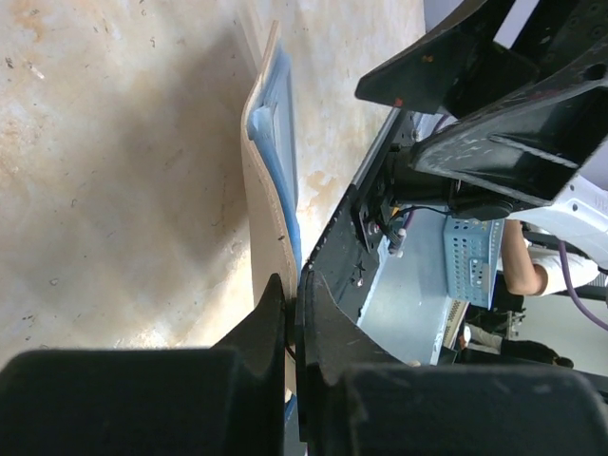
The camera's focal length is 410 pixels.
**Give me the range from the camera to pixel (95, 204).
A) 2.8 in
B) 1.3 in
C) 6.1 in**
C

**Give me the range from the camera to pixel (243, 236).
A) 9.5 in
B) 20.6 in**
A

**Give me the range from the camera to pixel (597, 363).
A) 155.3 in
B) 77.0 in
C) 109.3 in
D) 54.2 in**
A

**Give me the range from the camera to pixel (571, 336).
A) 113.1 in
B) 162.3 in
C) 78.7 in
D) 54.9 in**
B

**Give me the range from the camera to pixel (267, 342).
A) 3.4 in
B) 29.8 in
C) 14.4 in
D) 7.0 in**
A

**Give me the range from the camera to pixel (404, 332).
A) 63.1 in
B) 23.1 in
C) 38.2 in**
B

